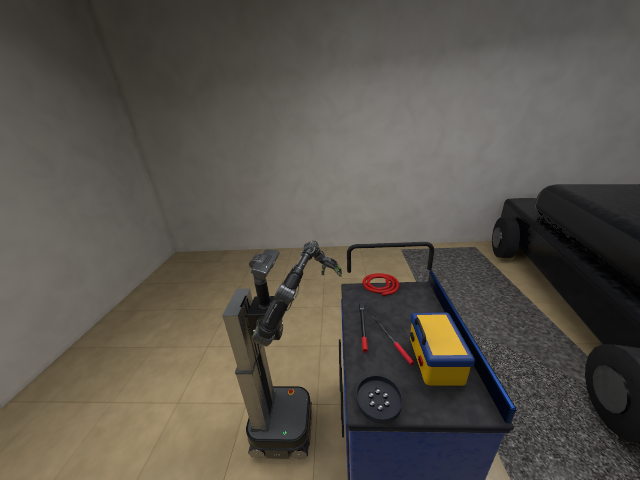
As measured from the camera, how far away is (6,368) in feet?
7.788

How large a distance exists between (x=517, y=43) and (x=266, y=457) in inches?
200.65

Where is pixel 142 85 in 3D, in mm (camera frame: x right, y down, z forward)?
(-2487, -2165, 3694)

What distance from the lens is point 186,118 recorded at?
385.7 centimetres

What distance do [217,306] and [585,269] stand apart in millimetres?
3907

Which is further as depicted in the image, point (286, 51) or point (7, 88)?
point (286, 51)

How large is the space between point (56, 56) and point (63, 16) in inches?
20.74

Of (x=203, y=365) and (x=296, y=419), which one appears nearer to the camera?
(x=296, y=419)

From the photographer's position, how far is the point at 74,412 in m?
2.249

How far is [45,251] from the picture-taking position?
2.724 m

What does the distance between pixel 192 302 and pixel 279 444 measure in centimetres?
232.2

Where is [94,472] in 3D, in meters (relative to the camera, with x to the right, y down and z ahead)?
(-1.581, 1.630, 1.848)

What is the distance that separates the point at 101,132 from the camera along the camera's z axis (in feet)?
11.247

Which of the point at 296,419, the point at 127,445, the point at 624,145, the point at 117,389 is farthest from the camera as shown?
the point at 624,145

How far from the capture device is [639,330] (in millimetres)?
1836

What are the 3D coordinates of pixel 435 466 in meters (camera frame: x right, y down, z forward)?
(0.510, 1.001, 1.165)

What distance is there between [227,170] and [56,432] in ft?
11.177

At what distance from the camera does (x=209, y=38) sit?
3417 millimetres

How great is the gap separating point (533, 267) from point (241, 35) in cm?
502.7

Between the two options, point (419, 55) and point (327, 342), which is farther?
point (419, 55)

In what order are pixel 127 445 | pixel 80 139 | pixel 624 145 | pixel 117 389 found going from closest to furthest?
1. pixel 127 445
2. pixel 117 389
3. pixel 80 139
4. pixel 624 145

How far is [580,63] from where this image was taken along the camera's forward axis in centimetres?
334.5

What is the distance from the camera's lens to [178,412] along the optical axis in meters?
2.190
